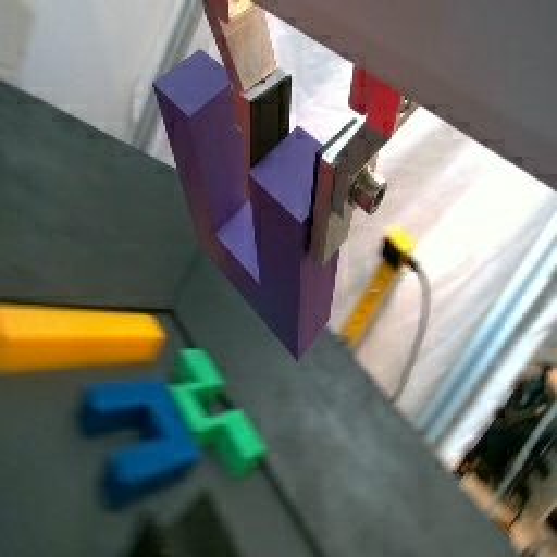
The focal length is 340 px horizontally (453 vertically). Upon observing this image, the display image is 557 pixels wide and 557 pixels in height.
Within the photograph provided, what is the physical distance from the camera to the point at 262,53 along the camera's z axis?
0.125m

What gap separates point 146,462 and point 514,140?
1.223 feet

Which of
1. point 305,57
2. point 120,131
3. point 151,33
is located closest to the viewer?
point 305,57

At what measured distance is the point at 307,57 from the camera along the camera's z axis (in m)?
0.746

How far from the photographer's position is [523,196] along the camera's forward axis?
0.521 m

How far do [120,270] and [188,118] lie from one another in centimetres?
43.4

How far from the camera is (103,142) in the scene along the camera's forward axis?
1.710 ft

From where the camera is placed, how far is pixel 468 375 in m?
0.533

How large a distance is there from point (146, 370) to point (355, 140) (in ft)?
1.485

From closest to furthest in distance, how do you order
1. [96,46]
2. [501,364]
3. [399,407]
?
[501,364]
[399,407]
[96,46]

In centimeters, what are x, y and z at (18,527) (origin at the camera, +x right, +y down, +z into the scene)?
(-20.6, 15.0, 27.5)

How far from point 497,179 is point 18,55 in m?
1.055

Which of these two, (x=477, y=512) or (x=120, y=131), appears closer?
(x=477, y=512)

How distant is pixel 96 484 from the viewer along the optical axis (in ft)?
1.103

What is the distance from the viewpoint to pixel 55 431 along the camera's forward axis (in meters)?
0.346

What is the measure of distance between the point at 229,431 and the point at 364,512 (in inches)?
8.10

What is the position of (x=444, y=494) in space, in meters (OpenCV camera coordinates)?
(0.246, 0.228, 0.479)

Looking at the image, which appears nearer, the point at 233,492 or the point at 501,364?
the point at 233,492

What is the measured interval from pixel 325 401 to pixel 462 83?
51.3 cm

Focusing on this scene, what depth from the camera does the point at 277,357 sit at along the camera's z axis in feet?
1.903

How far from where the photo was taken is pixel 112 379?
0.440 metres

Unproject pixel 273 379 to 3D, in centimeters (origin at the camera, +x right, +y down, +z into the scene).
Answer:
(0.2, 12.2, 56.2)

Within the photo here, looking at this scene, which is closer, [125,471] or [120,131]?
[125,471]
